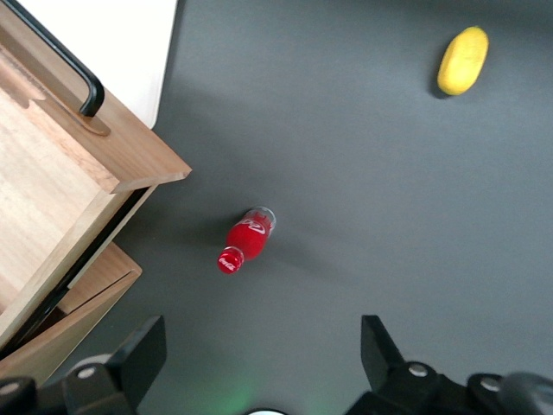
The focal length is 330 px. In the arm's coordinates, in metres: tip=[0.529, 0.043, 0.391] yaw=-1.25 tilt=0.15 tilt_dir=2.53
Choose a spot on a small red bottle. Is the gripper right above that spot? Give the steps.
Small red bottle: at (244, 239)
Where the gripper would land: (304, 186)
Offset right in the image ≈ -0.074 m
Offset up in the image ≈ -0.051 m
Image right, in the arm's axes = (cos(yaw), sin(yaw)) = (cos(-1.25), sin(-1.25)) = (0.315, -0.949)
Image up, in the arm's axes = (-sin(yaw), cos(yaw)) = (0.949, 0.315)
Move = offset right × image right + offset up × image up = -0.074 × (0.315, -0.949) + (-0.051) × (0.949, 0.315) = (-0.072, 0.054) m
Target = tip + move = (0.529, 0.043) + (-0.072, 0.054) = (0.457, 0.097) m
Distance to move = √((-0.072)² + 0.054²) = 0.090 m
Lined up (within 0.02 m)? 0.090 ≥ 0.02, so no
